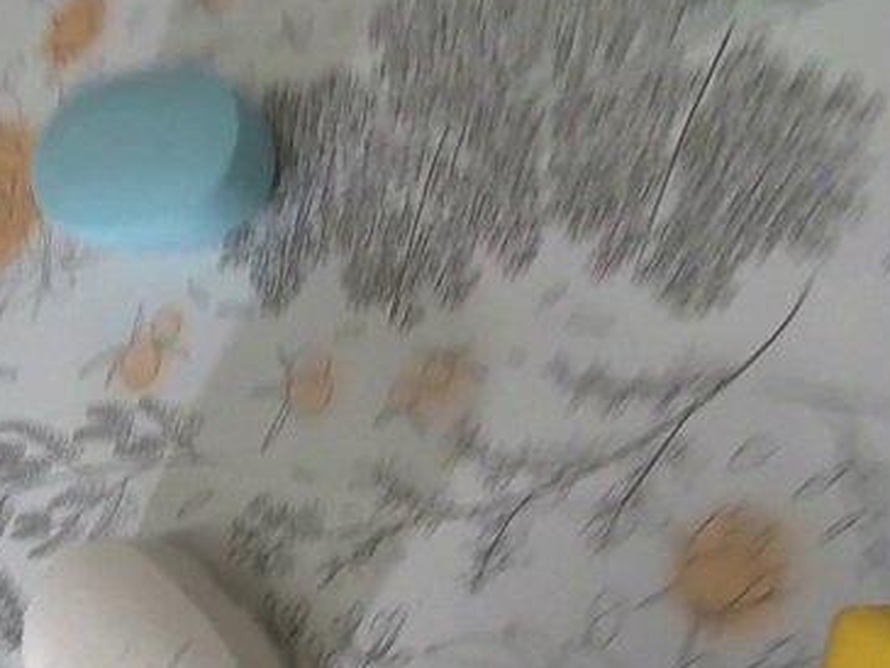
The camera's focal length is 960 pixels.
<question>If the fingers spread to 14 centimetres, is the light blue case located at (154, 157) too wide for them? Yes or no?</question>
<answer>No</answer>
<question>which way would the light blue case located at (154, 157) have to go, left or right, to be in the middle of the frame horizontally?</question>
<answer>Right</answer>
